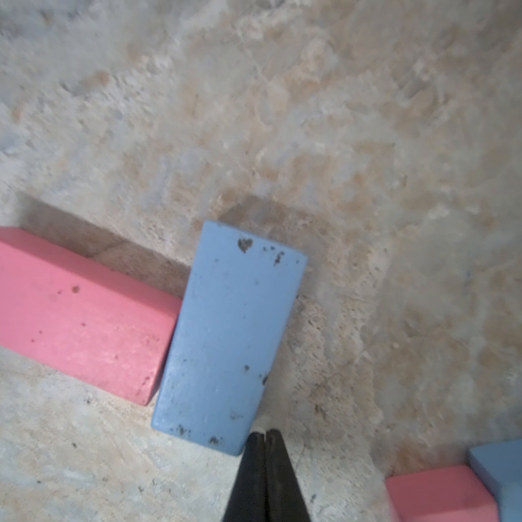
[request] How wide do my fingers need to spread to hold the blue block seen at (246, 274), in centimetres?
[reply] 2.8 centimetres
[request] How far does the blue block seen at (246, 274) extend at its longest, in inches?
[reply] 2.3 inches
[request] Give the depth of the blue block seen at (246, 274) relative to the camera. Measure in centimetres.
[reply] 7.8 centimetres
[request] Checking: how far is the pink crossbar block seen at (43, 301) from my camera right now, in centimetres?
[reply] 8.2 centimetres
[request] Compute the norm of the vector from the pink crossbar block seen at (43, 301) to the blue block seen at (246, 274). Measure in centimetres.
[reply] 5.8 centimetres
